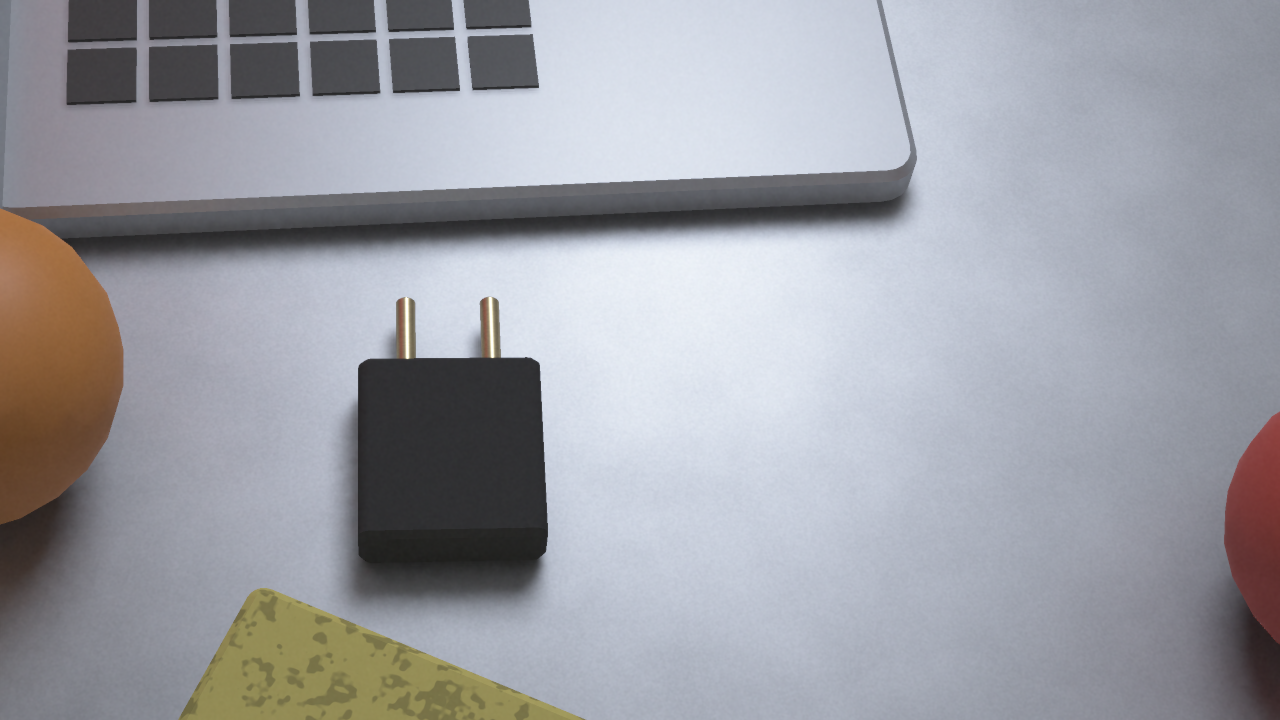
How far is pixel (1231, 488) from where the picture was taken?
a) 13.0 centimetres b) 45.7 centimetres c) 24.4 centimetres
b) 45.7 centimetres

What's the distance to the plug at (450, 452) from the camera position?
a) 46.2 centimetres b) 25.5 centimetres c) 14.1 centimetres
a) 46.2 centimetres

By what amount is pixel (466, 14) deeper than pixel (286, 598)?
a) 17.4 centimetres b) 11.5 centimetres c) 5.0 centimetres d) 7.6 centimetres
b) 11.5 centimetres

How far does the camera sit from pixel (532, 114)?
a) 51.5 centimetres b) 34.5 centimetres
a) 51.5 centimetres

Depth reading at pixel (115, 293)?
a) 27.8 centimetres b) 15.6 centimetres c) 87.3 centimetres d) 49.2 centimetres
d) 49.2 centimetres

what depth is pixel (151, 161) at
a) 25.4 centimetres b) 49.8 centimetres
b) 49.8 centimetres

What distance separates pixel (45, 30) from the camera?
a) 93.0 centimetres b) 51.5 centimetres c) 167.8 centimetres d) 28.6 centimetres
b) 51.5 centimetres

